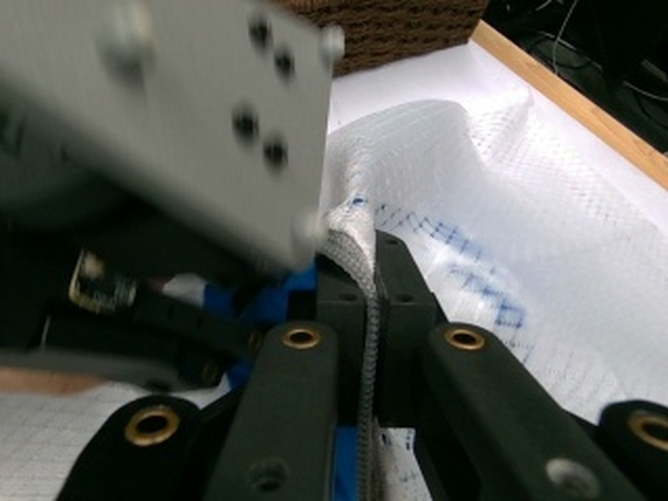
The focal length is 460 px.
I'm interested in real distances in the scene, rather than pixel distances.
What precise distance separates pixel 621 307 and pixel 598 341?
0.097 feet

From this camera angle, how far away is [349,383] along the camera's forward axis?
0.270 feet

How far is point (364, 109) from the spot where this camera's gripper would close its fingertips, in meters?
0.238

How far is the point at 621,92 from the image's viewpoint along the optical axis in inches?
61.32

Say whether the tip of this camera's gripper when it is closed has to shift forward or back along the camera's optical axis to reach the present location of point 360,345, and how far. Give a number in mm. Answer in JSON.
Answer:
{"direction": "back", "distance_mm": 30}

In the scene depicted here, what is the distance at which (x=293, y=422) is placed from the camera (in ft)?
0.181

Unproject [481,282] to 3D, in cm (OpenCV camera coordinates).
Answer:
(7.8, 1.7, 24.3)

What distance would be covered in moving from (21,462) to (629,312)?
31.0 cm

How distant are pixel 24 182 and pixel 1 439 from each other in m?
0.154

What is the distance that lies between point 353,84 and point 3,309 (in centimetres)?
29.4

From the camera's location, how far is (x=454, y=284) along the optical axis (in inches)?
9.35

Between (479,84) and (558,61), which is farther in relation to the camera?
(558,61)

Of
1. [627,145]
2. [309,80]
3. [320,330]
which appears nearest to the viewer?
[320,330]

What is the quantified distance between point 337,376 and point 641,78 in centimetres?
192.1

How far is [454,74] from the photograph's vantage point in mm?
367

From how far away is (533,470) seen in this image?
48 millimetres

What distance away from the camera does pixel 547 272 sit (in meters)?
0.266

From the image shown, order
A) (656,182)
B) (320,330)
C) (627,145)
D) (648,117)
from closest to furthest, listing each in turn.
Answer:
(320,330), (656,182), (627,145), (648,117)

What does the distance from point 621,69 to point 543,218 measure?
157.3 cm

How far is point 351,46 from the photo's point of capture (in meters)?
0.316

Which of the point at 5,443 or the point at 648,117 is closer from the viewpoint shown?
the point at 5,443

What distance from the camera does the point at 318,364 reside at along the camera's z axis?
67mm

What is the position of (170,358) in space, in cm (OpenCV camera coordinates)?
(-4.2, 2.8, 11.5)

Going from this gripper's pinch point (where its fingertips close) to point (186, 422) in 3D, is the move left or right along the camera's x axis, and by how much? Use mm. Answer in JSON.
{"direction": "left", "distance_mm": 23}

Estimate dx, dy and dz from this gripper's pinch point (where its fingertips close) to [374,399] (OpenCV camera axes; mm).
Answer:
(3, 21, -29)

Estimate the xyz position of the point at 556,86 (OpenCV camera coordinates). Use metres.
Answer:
(0.196, -0.145, 0.406)
